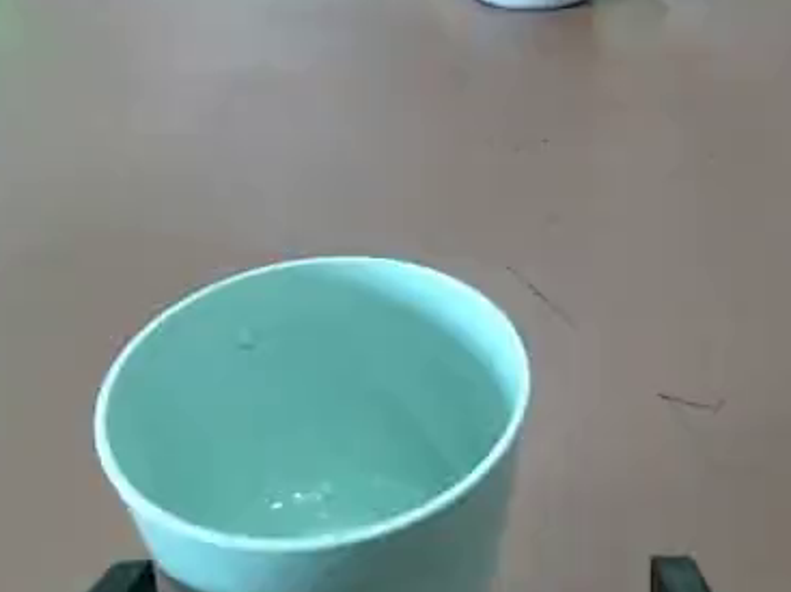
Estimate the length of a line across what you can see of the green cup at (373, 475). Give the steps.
Physical size: about 6.7 cm
Endpoints: (174, 590), (531, 385)
Apparent size = sqrt((531 - 174)^2 + (590 - 385)^2) = 412 px
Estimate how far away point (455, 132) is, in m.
0.435
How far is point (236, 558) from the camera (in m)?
0.120
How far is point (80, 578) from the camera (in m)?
0.210
